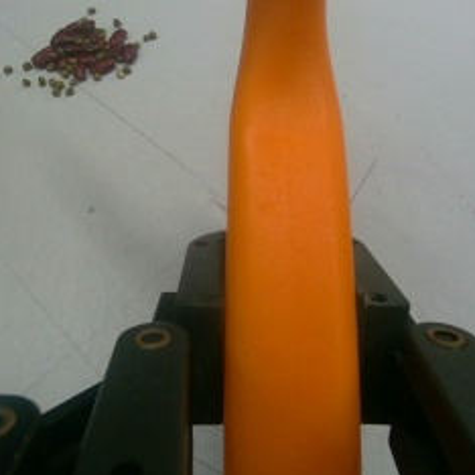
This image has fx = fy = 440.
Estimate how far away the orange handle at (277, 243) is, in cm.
7.6
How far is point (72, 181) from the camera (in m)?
0.22
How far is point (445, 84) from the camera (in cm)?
23.7
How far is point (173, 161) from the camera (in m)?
0.22
